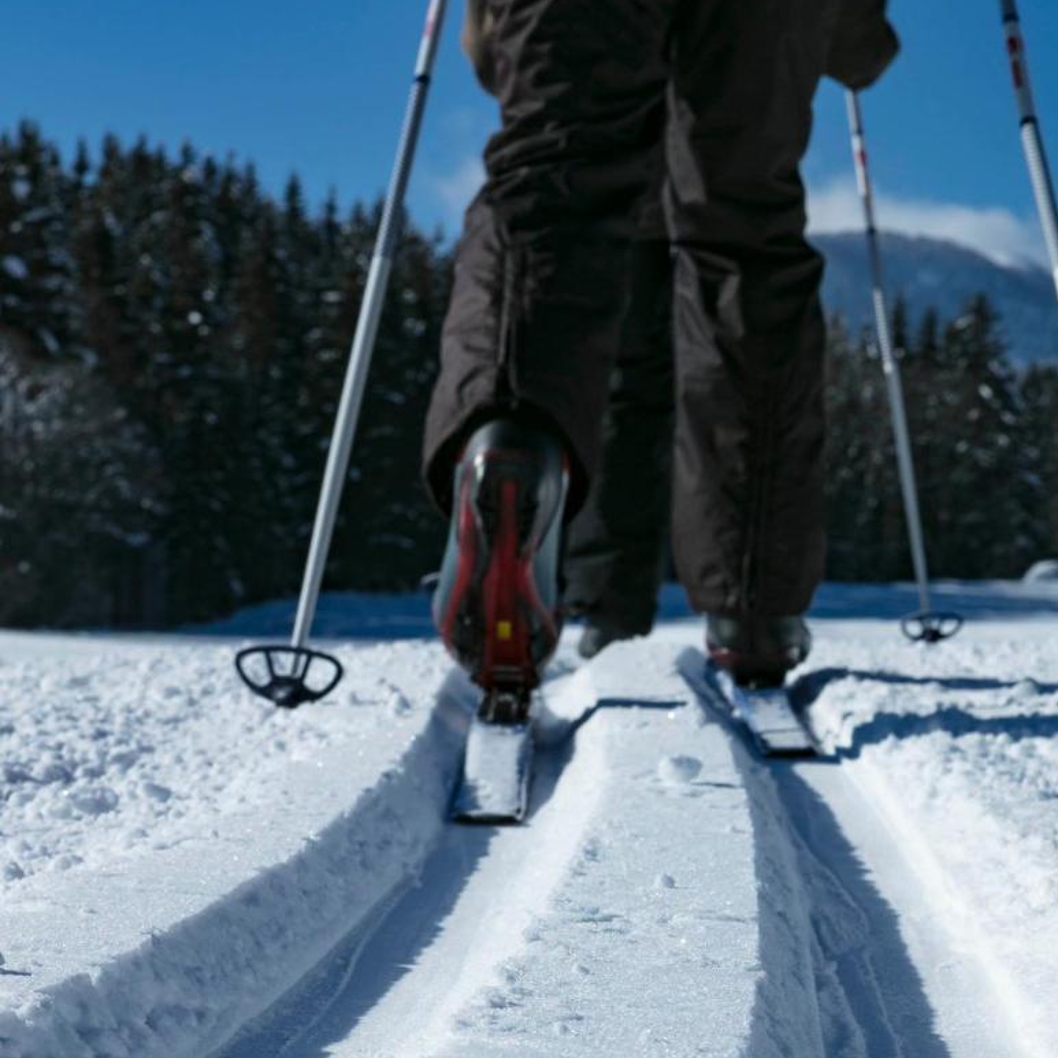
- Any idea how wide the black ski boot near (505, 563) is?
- 0.08m.
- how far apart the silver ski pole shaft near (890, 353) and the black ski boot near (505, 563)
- 1.54m.
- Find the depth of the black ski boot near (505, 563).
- 1.67m.
